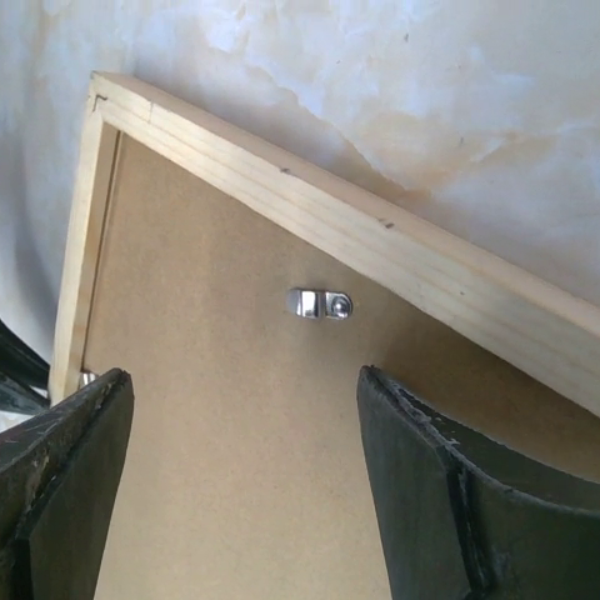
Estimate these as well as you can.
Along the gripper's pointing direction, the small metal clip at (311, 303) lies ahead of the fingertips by 2.5 cm.
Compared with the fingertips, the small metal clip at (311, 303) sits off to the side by 2.0 cm right.
